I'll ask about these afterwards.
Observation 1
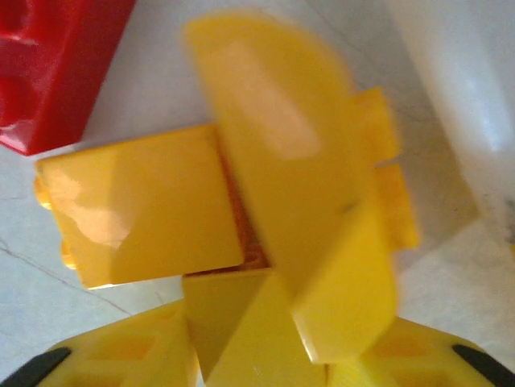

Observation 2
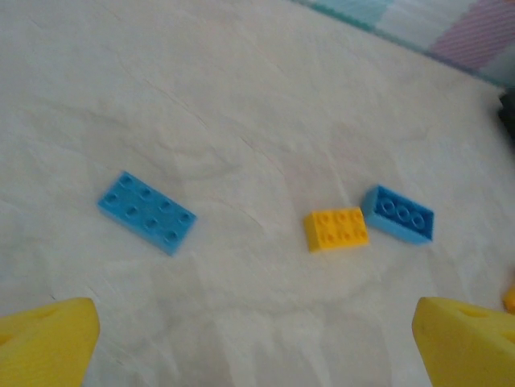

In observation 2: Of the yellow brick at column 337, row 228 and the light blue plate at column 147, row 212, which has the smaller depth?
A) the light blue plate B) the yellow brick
A) the light blue plate

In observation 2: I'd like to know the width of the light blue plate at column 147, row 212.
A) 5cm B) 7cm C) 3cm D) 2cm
C) 3cm

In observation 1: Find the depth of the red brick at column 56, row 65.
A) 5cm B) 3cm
A) 5cm

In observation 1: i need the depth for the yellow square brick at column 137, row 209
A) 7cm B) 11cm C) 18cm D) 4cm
A) 7cm

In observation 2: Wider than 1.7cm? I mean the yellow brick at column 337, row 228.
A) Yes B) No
A) Yes

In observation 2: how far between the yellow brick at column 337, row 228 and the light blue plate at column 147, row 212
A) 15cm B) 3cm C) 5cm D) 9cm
A) 15cm

